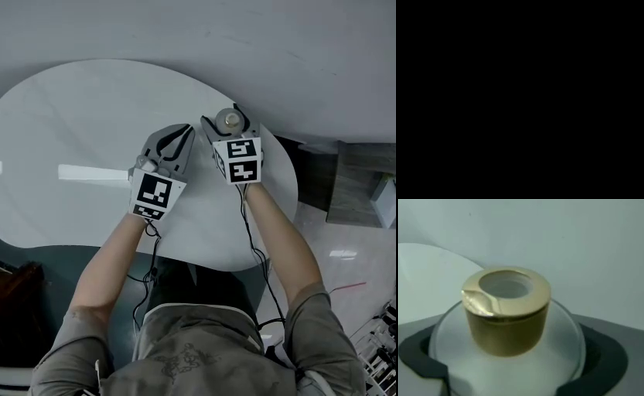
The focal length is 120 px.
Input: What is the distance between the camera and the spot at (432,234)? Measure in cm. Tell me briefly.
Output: Depth: 37.6 cm.
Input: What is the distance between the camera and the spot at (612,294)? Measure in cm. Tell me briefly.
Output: Depth: 16.9 cm.
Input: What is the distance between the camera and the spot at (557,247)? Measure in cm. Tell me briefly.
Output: Depth: 17.3 cm.
